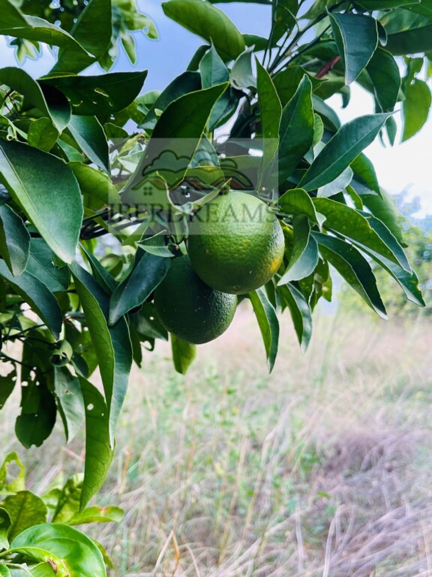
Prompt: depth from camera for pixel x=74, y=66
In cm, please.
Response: 49.7 centimeters.

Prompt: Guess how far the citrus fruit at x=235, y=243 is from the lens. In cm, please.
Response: 53.4 centimeters.

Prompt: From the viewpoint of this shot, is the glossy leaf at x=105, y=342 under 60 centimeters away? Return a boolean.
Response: True

